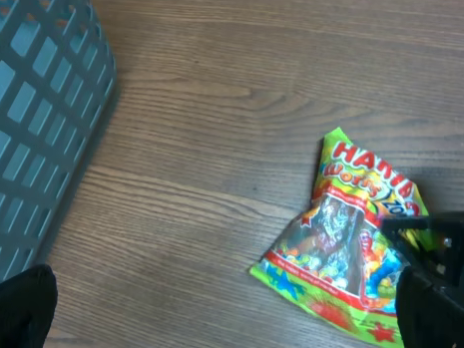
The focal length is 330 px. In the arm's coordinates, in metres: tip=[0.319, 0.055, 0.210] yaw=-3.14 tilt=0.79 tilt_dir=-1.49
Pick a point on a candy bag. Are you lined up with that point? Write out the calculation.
Candy bag: pixel (330, 264)
Where the gripper would land if lowered straight down: (238, 283)
Error right in the image ≈ 0.076 m
Error up in the image ≈ 0.015 m
Image right, in the arm's axes = (cos(yaw), sin(yaw)) = (cos(-3.14), sin(-3.14)) = (-1.000, -0.002)
Image up, in the arm's axes = (-sin(yaw), cos(yaw)) = (0.002, -1.000)
Move = error right * image right + error up * image up = 0.076 * (-1.000, -0.002) + 0.015 * (0.002, -1.000) = (-0.076, -0.015) m
Goal = tip + move = (0.319, 0.055) + (-0.076, -0.015) = (0.243, 0.040) m
Length of the move = sqrt((-0.076)^2 + (-0.015)^2) = 0.077 m
Lined up (within 0.02 m)? 0.077 >= 0.02, so no
